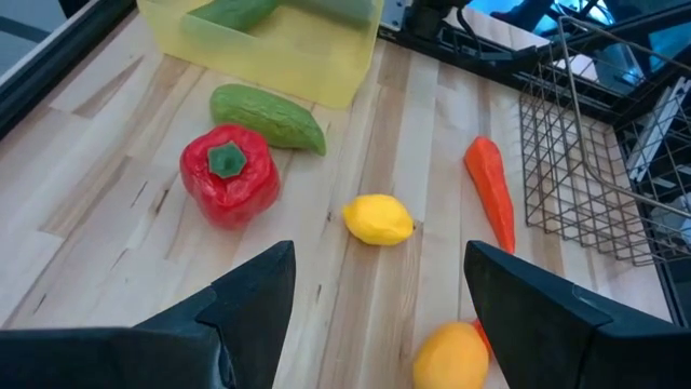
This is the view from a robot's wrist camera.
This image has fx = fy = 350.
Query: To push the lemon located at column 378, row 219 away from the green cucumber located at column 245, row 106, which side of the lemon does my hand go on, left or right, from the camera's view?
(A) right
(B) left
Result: B
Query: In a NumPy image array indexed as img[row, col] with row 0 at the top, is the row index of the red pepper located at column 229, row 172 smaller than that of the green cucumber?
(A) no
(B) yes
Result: A
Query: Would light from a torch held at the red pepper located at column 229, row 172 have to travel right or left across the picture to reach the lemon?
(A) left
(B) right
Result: B
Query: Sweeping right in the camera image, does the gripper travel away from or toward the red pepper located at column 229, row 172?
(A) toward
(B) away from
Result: B
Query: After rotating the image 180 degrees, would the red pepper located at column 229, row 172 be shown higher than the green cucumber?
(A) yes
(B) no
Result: A
